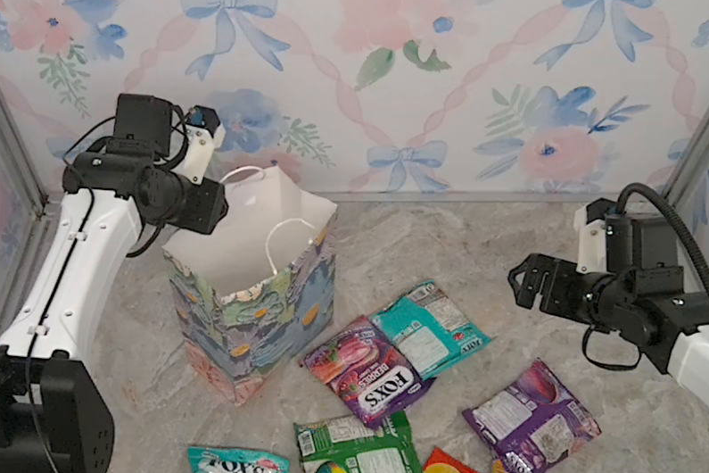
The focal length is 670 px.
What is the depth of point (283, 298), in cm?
82.7
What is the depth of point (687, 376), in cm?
58.3
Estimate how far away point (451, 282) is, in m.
1.113
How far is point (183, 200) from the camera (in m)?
0.765
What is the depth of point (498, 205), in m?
1.228
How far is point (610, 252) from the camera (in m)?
0.691
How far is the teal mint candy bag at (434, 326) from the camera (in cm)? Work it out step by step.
Real span ≈ 15.1 cm
Edge pixels: (407, 289), (460, 364)
Span in pixels = √((460 - 407)² + (364 - 289)²) = 92 px
Depth = focal length · real span / span in pixels = 670 · 15.1 / 92 = 110.0 cm
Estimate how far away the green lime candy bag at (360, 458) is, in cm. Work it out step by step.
Real span ≈ 16.3 cm
Edge pixels: (302, 466), (418, 450)
Span in pixels = √((418 - 302)² + (466 - 450)²) = 117 px
Depth = focal length · real span / span in pixels = 670 · 16.3 / 117 = 93.3 cm
